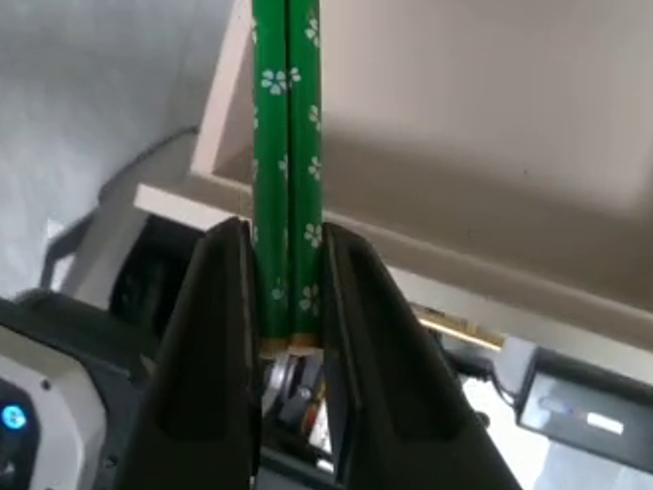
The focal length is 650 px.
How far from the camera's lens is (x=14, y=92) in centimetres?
107.2

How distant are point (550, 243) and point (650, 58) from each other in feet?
0.503

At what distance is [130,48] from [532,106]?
675mm

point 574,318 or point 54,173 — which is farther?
point 54,173

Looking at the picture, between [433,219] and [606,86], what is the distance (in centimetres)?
16.3

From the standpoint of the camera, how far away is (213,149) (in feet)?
1.542

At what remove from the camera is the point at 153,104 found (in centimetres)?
99.5

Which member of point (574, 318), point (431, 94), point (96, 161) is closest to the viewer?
point (574, 318)

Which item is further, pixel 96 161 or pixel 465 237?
pixel 96 161

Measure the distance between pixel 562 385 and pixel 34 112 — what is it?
91.1cm

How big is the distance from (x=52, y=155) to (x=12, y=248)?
0.207 m

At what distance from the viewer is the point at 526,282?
44.3cm

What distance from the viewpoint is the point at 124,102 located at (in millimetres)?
1010

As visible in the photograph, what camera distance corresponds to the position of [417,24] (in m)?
0.562

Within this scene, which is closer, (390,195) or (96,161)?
(390,195)

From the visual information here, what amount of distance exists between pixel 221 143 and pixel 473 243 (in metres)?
0.229

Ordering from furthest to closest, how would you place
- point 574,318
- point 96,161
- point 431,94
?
point 96,161
point 431,94
point 574,318

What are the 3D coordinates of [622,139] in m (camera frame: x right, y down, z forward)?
(0.224, -0.080, 0.534)

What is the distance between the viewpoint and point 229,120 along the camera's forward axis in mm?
474

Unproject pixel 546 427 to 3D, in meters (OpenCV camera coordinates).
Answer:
(0.262, 0.221, 0.821)

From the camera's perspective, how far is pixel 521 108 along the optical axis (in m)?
0.550

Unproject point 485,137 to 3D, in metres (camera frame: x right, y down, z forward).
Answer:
(0.128, -0.088, 0.559)

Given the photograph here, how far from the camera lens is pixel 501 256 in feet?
1.845
